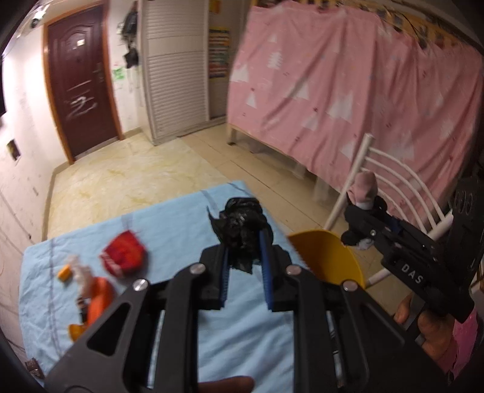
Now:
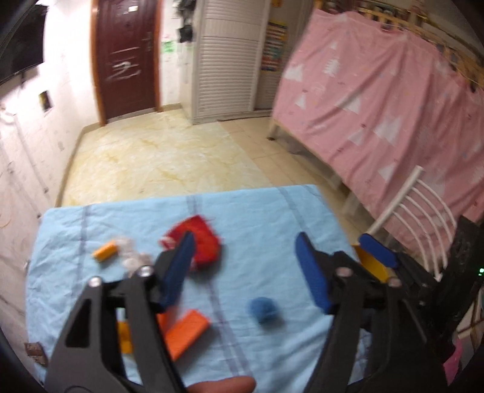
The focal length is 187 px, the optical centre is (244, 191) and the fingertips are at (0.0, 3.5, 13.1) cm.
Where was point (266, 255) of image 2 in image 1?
[187, 256]
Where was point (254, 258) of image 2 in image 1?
[175, 260]
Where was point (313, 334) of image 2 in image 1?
[242, 330]
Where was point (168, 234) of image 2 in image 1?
[104, 250]
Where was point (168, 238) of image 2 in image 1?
[104, 253]
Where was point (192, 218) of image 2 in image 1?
[123, 233]
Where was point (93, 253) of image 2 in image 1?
[57, 276]
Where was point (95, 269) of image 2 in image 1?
[61, 288]
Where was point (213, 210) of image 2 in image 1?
[142, 223]
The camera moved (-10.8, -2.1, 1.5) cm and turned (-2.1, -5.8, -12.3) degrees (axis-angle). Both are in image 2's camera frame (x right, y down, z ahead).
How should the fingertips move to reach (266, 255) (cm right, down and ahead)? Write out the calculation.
Same point in image 1: (187, 256)
Lens distortion: too large to triangulate
Depth by eye ~ 25.6 cm
Right of the camera ~ 3.2 cm
Down from the camera ~ 9.2 cm
Offset = (right, down, depth) - fingertips = (3.2, 9.2, 25.6) - (0.0, 3.5, 13.1) = (3.2, 5.7, 12.5) cm
Would closing now pinch that exact spot? no
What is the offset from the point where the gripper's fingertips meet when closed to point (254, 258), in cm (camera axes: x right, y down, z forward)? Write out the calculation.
Same point in image 1: (175, 260)
Lens distortion: too large to triangulate
Depth by eye ~ 25.1 cm
Right of the camera ~ 1.3 cm
Down from the camera ~ 9.4 cm
Offset = (right, down, depth) - fingertips = (1.3, 9.4, 25.1) - (0.0, 3.5, 13.1) = (1.3, 5.9, 12.0) cm
Would closing now pinch that exact spot? no
